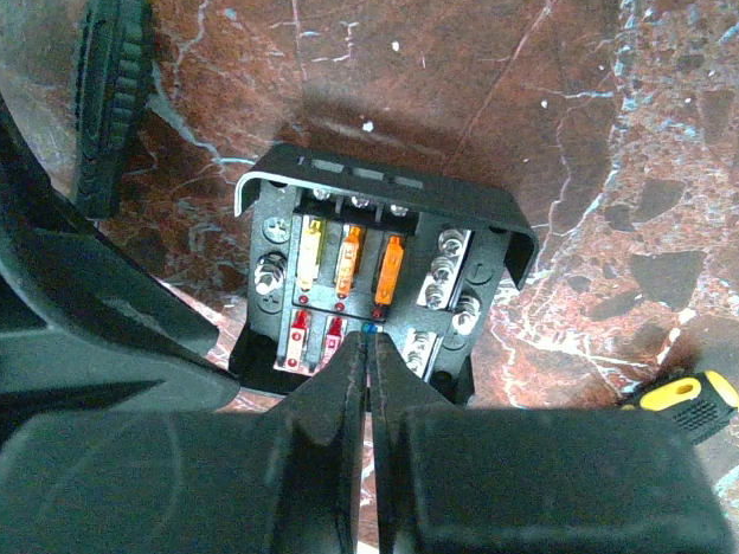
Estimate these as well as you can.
I need to know which is nearer the camera, the spot at (122, 356) or the spot at (295, 322).

The spot at (122, 356) is nearer.

How far into the scene is the spot at (556, 377), counting from the camera? (in centimeters)

Approximately 19.7 cm.

Determine whether the spot at (334, 274) is located at a distance greater than 20 cm from the camera. Reply YES or NO.

NO

How far from the camera would you say the spot at (481, 13) is? (in centimeters)

I'd say 13.2 cm.

i need the depth for the spot at (616, 188)
(in centimeters)

It's roughly 15.4 cm from the lens.

Next, the distance between the spot at (616, 188) and the spot at (556, 377). (in centimeters)

My estimate is 8.4 cm.

Estimate depth: the spot at (71, 263). (in centimeters)

That's 12.9 cm.

